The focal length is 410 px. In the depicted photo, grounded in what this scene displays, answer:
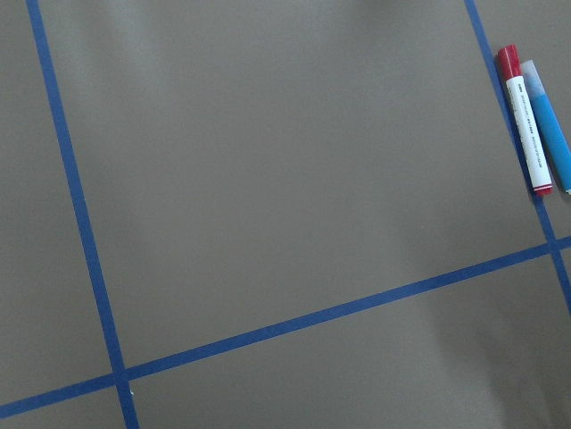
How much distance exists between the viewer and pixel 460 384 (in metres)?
0.364

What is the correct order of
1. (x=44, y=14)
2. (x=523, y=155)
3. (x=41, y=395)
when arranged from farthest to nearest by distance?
(x=523, y=155) → (x=44, y=14) → (x=41, y=395)

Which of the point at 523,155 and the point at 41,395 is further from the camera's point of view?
the point at 523,155

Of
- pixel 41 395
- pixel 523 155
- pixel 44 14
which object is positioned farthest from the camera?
pixel 523 155

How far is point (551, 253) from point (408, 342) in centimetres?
16.2

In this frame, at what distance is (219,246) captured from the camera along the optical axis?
14.05 inches

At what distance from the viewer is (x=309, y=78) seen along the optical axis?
1.249 ft

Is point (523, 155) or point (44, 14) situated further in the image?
point (523, 155)

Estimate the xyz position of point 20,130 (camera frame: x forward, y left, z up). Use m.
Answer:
(0.351, 0.225, 0.073)

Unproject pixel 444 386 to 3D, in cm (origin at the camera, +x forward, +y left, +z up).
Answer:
(36.3, -14.0, -14.9)

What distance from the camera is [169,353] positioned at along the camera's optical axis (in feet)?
1.129

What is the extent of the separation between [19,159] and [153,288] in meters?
0.157

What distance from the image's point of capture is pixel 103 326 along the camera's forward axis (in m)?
0.341

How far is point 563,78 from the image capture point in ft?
1.333

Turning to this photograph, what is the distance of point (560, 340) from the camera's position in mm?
378

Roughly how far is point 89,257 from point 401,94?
1.025 ft

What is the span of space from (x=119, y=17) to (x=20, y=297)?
0.255 metres

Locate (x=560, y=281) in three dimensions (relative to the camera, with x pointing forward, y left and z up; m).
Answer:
(0.384, -0.256, -0.060)

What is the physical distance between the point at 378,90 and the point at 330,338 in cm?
22.9

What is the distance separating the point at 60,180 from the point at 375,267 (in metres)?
0.281

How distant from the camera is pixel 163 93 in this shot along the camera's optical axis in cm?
36.6

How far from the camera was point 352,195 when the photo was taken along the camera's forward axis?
1.224 ft

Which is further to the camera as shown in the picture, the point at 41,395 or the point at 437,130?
the point at 437,130
